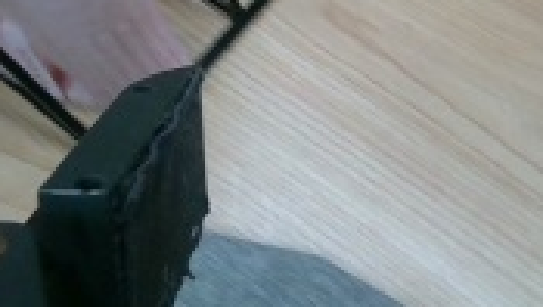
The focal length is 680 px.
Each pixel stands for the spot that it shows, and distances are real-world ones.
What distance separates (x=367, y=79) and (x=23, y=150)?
0.366 ft

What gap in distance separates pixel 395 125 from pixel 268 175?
0.043 metres

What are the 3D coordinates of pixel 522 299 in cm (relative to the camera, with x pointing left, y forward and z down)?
(-7.3, 19.4, 4.2)

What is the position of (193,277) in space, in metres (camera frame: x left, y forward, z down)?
(0.021, 0.197, 0.034)

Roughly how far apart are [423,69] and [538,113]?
4.0 cm

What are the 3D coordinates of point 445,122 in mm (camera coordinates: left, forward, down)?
(-56, 212, -10)

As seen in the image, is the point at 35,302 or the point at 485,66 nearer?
the point at 35,302

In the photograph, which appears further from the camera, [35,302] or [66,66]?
[66,66]

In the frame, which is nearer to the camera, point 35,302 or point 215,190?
point 35,302

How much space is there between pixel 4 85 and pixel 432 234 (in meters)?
0.146

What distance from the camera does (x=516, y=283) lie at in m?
0.195

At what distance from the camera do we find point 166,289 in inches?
3.47

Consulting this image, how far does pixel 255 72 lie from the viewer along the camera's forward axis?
223mm

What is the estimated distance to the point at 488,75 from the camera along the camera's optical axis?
0.216 meters

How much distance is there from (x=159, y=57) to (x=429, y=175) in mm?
90

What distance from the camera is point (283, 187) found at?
0.210 meters

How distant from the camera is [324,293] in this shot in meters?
0.193

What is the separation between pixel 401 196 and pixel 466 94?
0.041 meters

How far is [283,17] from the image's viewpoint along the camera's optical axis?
229mm

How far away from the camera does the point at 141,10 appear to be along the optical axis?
188 millimetres

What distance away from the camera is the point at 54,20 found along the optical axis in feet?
0.589
